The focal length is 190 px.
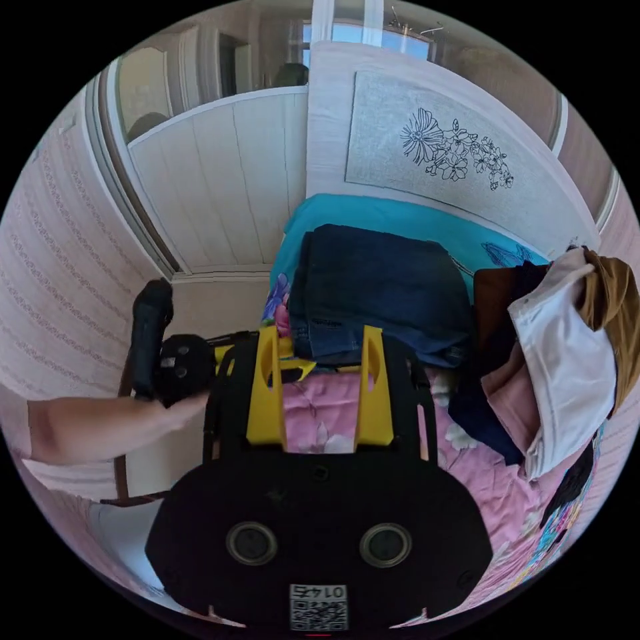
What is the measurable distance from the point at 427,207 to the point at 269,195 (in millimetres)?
647

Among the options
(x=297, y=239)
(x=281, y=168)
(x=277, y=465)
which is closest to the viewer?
(x=277, y=465)

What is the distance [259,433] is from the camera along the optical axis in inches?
2.36

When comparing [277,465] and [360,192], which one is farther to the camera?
[360,192]

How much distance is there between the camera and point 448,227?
19.09 inches

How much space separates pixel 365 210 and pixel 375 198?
9.2 centimetres

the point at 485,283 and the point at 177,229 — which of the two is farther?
the point at 177,229

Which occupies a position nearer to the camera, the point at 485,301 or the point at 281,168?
the point at 485,301

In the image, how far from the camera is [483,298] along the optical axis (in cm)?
27.6

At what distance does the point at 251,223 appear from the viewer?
2.742ft

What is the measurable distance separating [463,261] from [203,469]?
25.86 inches

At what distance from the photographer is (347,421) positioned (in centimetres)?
25.7

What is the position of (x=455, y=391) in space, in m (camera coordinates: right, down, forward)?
(0.235, 0.113, 0.263)

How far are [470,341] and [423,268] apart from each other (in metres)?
0.154

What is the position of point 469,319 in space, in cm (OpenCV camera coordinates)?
(26.2, -1.3, 26.4)

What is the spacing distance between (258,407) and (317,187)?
649mm

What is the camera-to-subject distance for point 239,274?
46.77 inches

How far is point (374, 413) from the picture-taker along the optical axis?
2.62 inches

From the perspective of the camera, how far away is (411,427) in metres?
0.060

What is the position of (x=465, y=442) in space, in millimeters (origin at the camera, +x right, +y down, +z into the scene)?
(251, 200, 225)

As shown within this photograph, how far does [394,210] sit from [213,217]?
863mm

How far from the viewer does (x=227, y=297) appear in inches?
45.65

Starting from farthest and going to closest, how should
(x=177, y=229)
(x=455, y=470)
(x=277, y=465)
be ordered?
(x=177, y=229) → (x=455, y=470) → (x=277, y=465)
